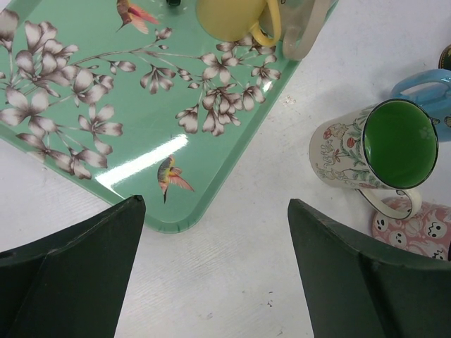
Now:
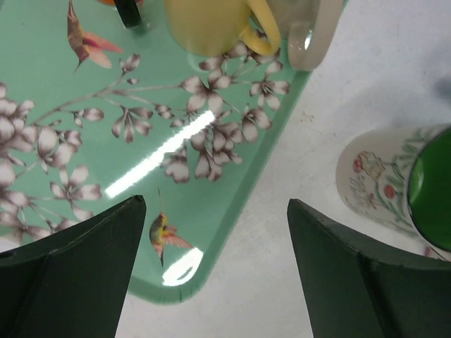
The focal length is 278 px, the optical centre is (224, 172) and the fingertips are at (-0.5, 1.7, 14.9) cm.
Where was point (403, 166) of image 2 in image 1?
[360, 122]
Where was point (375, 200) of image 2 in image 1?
[339, 153]
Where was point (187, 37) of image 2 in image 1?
[210, 24]
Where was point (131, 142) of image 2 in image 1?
[154, 94]
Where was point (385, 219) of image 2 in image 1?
[346, 168]
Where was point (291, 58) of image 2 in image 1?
[284, 51]
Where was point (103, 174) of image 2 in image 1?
[127, 115]
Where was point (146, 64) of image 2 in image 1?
[176, 37]
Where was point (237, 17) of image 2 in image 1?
[251, 16]
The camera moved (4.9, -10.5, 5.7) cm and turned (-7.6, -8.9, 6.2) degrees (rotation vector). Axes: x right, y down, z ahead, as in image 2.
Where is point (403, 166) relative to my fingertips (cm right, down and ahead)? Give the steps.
Same point in image 1: (360, 122)
Lens distortion: small
With the camera's turn undone = (360, 122) rotated by (7.6, 8.9, -6.2) degrees = (416, 57)
Disparity in y = 57 − 166 = -109 px
Pixels from centre = 57 − 172 = -115 px
Depth = (focal length × move down − pixels from centre × move ahead) ÷ disparity = (278 × (-10.5) − (-115) × 5.7) ÷ (-109) = (-2919 − (-655.5)) ÷ (-109) = -2263.5 ÷ (-109) = 20.8 cm
Right of the camera ≈ 13.6 cm
Down from the camera ≈ -0.4 cm
Offset = (right, down, depth) − fingertips = (13.6, -0.4, 20.8) − (-0.5, 1.7, 14.9) = (14.1, -2.1, 5.9) cm
Between the fingers? no
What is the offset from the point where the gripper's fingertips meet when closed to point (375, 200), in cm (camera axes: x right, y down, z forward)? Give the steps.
Same point in image 1: (339, 153)
Lens distortion: small
With the camera's turn undone = (339, 153) rotated by (7.6, 8.9, -6.2) degrees = (392, 96)
Disparity in y = 96 − 200 = -104 px
Pixels from centre = 96 − 172 = -76 px
Depth = (focal length × move down − pixels from centre × move ahead) ÷ disparity = (278 × (-10.5) − (-76) × 5.7) ÷ (-104) = (-2919 − (-433.2)) ÷ (-104) = -2485.8 ÷ (-104) = 23.9 cm
Right of the camera = (x − centre x) × depth ÷ focal length = (375 − 224) × 23.9 ÷ 278 = 13.0 cm
Down from the camera = (y − centre y) × depth ÷ focal length = (200 − 172) × 23.9 ÷ 278 = 2.4 cm
Offset = (right, down, depth) − fingertips = (13.0, 2.4, 23.9) − (-0.5, 1.7, 14.9) = (13.5, 0.7, 9.0) cm
Between the fingers? no
